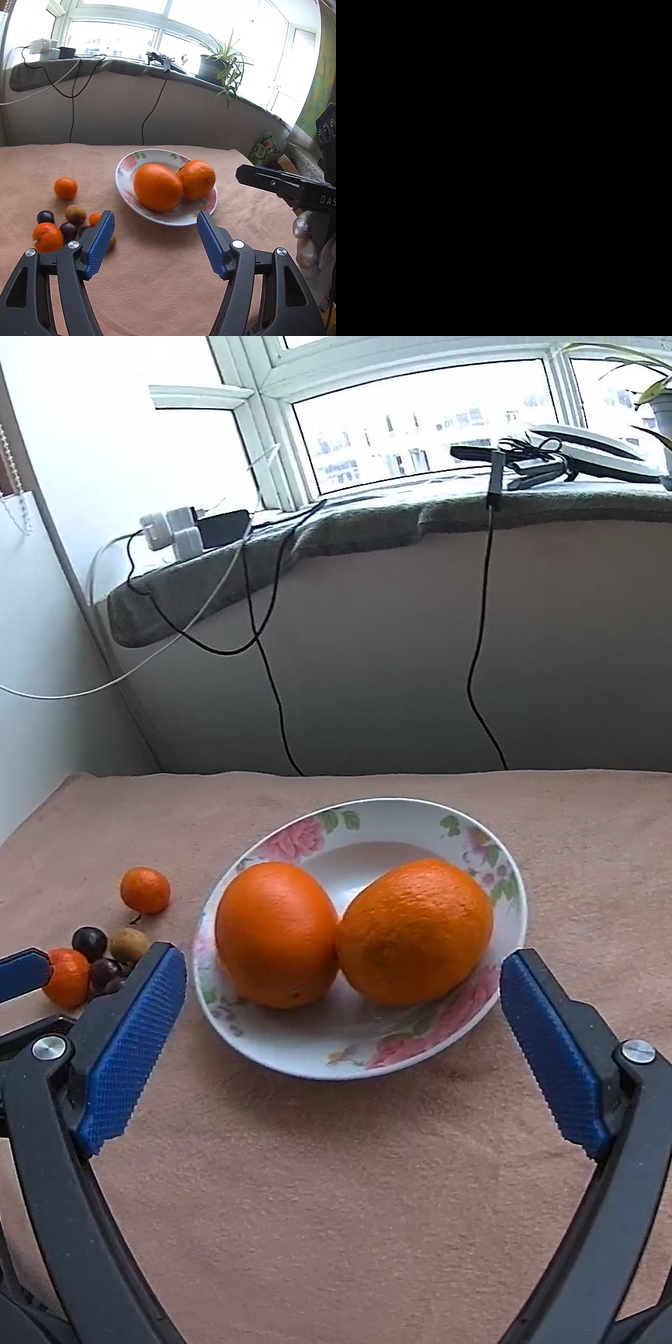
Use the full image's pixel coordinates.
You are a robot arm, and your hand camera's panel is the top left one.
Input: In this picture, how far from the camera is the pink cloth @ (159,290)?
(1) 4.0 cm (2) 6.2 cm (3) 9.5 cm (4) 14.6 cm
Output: (4) 14.6 cm
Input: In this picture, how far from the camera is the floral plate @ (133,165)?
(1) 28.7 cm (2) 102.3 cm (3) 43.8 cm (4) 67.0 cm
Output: (1) 28.7 cm
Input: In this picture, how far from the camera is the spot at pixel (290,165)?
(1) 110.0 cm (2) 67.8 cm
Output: (2) 67.8 cm
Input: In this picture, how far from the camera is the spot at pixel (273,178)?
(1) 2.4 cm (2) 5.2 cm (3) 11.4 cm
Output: (3) 11.4 cm
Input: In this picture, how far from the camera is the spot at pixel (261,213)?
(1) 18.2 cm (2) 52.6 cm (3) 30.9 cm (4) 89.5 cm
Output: (3) 30.9 cm
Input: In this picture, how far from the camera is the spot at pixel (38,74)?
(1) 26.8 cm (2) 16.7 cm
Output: (1) 26.8 cm
